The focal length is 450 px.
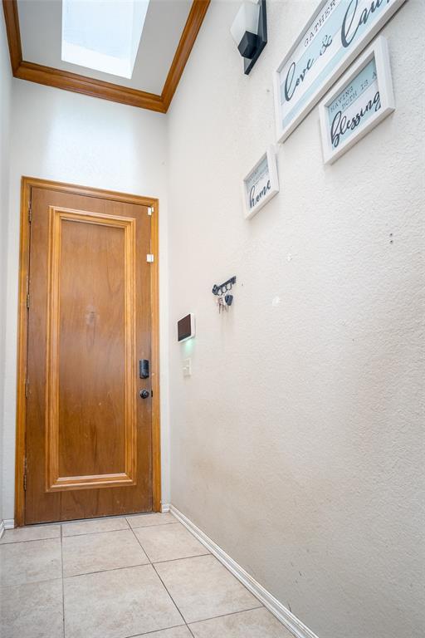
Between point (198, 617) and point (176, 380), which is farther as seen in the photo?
point (176, 380)

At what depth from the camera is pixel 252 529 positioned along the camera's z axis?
1.89m

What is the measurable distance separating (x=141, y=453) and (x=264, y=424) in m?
1.57

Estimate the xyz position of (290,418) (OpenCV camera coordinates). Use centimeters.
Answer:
(29, 36, 163)

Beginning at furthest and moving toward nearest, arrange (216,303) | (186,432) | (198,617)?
(186,432) > (216,303) > (198,617)

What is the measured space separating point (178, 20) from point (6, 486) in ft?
10.2

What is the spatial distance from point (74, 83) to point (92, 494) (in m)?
2.91

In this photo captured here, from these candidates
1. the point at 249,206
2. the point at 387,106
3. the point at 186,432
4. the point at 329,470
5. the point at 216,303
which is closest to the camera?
the point at 387,106

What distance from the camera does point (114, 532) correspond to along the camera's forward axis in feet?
8.77

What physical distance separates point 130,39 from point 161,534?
3289mm

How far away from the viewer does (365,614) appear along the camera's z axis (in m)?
1.21

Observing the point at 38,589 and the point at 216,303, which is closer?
the point at 38,589

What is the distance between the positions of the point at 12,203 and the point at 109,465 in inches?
74.7

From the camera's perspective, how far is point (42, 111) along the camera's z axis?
10.6 feet

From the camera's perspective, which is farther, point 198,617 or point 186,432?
point 186,432

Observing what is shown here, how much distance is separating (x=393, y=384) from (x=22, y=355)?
246cm

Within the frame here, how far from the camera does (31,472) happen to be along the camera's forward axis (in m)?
2.86

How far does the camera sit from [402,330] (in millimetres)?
1135

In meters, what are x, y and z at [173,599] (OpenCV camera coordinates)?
(-0.16, 1.14, 1.82)

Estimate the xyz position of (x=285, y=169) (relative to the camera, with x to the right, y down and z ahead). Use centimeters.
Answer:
(28, -57, 173)

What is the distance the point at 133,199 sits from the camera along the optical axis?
340 centimetres

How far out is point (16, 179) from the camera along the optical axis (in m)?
3.08

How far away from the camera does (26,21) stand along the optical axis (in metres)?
2.81
